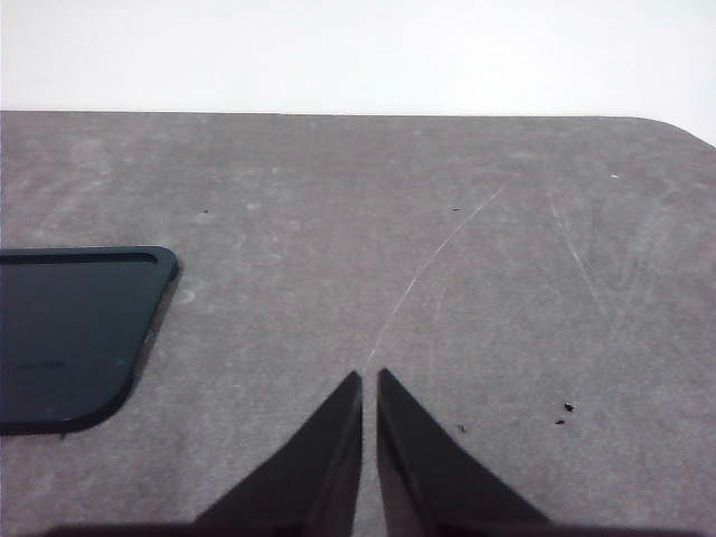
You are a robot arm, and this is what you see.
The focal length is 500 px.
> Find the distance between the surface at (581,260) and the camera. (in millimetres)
403 millimeters
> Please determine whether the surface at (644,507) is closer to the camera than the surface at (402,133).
yes
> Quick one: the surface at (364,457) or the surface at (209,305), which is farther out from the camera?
the surface at (209,305)
